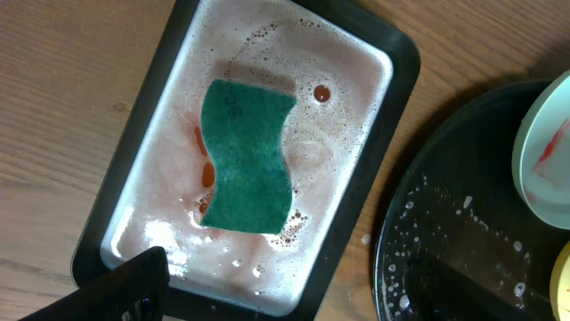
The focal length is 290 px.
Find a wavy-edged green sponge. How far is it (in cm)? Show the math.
Position in the image: (248, 155)
Edge pixels: (242, 230), (249, 84)
Apparent size = sqrt((249 - 242)^2 + (230 - 84)^2) = 146 px
Physical size: about 11.5 cm
Distance from the camera = focal length * physical size / apparent size = 290 * 11.5 / 146 = 22.8 cm
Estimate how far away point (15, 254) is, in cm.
22.4
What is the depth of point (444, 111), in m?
0.29
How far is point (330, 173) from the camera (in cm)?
26.6
